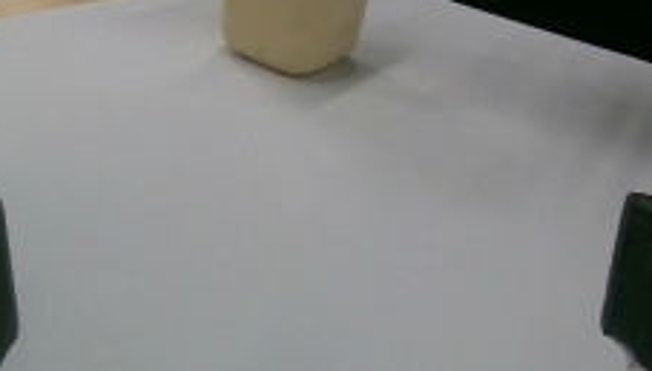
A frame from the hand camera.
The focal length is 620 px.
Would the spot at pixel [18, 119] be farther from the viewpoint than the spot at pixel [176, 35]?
No

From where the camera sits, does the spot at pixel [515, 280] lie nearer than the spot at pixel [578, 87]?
Yes

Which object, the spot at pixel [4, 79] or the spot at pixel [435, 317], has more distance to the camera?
The spot at pixel [4, 79] lies farther out.

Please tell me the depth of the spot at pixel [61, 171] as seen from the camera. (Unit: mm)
Maybe 289 millimetres.

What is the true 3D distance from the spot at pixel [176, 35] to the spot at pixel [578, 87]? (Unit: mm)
Just about 311 millimetres.

